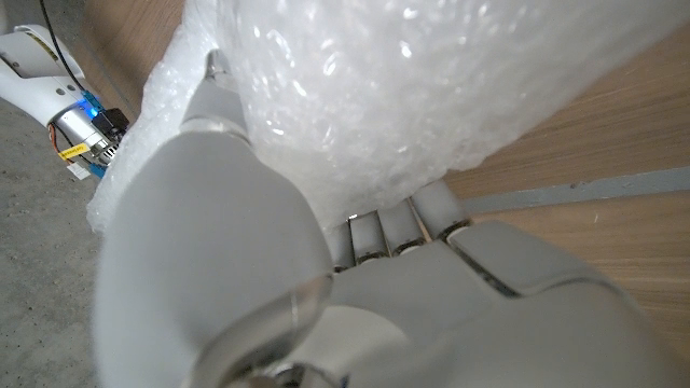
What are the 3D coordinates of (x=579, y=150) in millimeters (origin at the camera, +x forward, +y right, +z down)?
(207, 207, -40)

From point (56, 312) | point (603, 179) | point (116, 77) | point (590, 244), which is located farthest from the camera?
point (56, 312)

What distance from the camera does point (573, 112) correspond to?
19.7cm

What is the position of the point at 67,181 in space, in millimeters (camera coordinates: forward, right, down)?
(589, -668, -43)

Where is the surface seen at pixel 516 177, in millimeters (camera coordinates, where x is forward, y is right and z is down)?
(240, 177, -21)

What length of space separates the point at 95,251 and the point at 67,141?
419mm

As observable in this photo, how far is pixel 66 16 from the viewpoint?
58.8cm

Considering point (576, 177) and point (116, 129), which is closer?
point (576, 177)

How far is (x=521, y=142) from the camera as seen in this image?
8.80 inches

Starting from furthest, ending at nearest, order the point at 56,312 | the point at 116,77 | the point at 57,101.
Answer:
the point at 56,312
the point at 116,77
the point at 57,101

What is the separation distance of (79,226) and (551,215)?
92.9 cm

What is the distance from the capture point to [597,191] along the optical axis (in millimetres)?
217

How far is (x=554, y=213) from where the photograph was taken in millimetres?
241

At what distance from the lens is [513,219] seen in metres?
0.261

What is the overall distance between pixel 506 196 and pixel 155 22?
0.527 meters

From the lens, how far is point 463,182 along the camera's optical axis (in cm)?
26.7

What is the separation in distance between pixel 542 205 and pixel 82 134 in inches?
22.06

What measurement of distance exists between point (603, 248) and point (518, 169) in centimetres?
11.1

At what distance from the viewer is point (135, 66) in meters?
0.439

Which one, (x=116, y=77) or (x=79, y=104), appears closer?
(x=79, y=104)

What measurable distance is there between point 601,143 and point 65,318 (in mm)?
969

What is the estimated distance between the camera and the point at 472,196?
27.0 centimetres

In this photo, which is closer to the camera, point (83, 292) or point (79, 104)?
point (79, 104)
